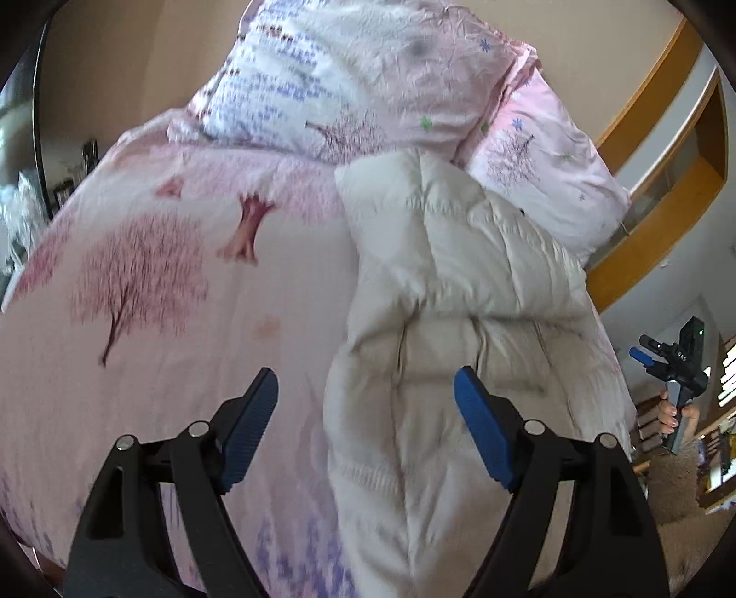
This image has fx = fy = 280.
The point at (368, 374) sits 169 mm from the camera.
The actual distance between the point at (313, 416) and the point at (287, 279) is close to 120 mm.
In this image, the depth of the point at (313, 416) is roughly 182 mm.
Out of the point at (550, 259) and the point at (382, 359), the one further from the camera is the point at (550, 259).
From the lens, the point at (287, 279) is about 242 mm away.
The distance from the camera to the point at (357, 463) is 134 mm.
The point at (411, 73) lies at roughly 309 mm from the camera.
